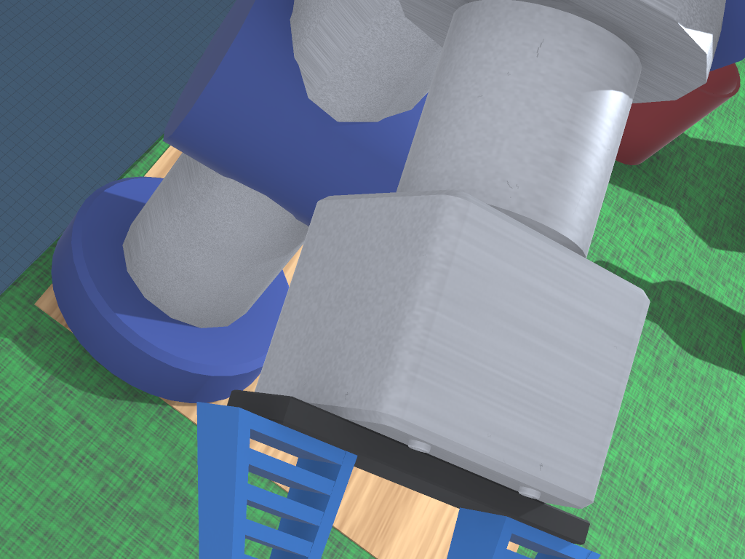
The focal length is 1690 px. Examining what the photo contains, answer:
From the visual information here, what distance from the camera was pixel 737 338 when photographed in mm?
1246

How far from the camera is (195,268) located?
87.7 centimetres

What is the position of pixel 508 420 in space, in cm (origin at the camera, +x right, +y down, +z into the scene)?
(3.0, 3.1, 36.9)

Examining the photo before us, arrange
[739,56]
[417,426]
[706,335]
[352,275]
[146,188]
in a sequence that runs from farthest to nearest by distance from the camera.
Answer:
[706,335]
[146,188]
[739,56]
[352,275]
[417,426]

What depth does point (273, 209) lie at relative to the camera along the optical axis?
2.763 feet

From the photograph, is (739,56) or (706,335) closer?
(739,56)

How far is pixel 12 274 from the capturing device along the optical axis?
7.017 feet

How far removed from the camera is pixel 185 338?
899 mm

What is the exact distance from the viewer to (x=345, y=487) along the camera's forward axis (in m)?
0.367

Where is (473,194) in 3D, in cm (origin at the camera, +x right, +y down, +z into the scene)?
(2.3, -1.9, 37.9)

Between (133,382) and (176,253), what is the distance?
0.076 meters

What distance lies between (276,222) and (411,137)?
8.9 cm

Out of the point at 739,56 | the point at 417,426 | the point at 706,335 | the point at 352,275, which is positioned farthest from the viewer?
the point at 706,335

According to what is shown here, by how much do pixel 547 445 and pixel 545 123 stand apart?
72mm

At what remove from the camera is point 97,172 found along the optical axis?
2331 millimetres

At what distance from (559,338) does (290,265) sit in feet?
2.167

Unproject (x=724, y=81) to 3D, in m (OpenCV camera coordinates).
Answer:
(0.268, -0.151, 1.289)

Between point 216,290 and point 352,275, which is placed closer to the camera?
point 352,275

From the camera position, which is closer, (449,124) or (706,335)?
(449,124)

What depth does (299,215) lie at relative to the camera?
84.0 centimetres

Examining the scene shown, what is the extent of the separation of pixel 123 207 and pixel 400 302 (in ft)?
1.942

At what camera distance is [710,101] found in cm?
124.6
